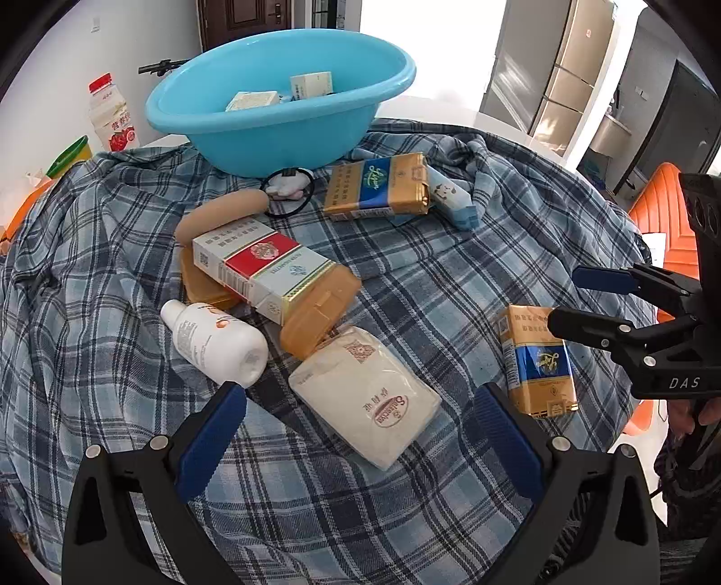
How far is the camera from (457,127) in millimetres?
298

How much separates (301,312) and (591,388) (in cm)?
24.3

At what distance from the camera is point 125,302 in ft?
0.548

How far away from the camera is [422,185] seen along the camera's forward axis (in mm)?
194

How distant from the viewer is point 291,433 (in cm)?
13.7

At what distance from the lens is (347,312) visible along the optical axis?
7.68 inches

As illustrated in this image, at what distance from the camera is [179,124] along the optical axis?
0.149 metres

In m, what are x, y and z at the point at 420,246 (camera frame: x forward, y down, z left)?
(0.223, -0.048, -0.050)

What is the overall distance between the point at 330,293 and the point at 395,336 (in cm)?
6.0

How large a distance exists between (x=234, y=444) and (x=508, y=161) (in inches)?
15.91

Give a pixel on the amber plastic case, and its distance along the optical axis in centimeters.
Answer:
[315, 310], 14.9 centimeters

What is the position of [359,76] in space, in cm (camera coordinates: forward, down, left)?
(28.8, -31.7, 0.1)

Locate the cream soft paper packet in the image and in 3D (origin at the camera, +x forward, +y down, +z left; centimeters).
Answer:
(365,396), at (14.1, 4.9, -0.3)

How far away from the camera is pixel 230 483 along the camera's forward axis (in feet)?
0.424

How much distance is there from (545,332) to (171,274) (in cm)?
30.2

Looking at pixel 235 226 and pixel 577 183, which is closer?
pixel 235 226

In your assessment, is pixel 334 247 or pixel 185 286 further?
pixel 334 247

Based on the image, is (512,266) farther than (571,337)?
Yes

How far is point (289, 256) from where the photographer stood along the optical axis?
0.178 meters
